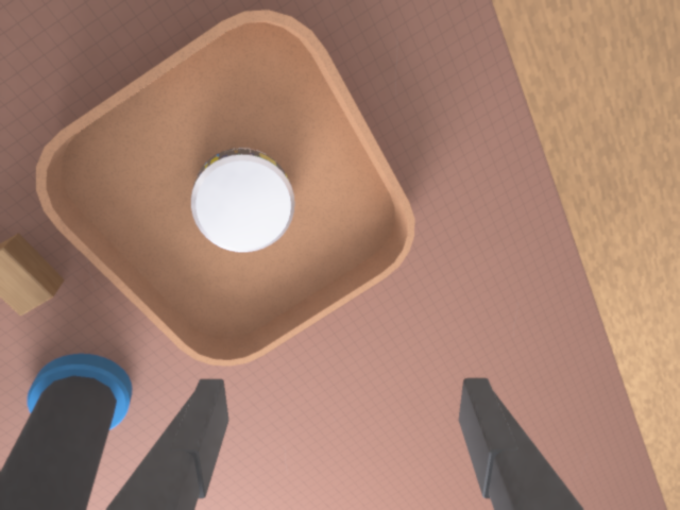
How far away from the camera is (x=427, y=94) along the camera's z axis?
42.2 centimetres

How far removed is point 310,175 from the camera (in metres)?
0.427

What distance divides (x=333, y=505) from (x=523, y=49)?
1013 mm

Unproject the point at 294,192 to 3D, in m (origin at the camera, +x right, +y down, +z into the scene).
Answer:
(-0.041, -0.057, 0.430)

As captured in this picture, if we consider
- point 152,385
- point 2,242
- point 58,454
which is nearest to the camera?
point 58,454

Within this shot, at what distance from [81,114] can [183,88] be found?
0.268ft

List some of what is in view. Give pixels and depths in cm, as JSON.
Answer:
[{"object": "can", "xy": [242, 200], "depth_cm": 38.7}, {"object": "block", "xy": [26, 275], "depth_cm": 37.9}, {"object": "tray", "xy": [162, 156], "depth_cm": 39.2}]

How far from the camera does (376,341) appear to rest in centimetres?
52.5

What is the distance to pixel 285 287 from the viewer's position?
0.468 meters

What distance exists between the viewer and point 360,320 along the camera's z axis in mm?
508

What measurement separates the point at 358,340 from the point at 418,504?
0.305 meters

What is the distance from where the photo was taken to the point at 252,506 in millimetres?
591

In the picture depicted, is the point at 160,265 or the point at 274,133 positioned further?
the point at 160,265

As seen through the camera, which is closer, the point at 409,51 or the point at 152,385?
the point at 409,51

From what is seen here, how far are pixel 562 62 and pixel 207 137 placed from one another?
1.016 meters

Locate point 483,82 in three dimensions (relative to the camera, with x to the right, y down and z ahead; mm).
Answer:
(131, -158, 428)

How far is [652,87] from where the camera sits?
118.3cm

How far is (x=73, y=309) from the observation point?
0.434 meters
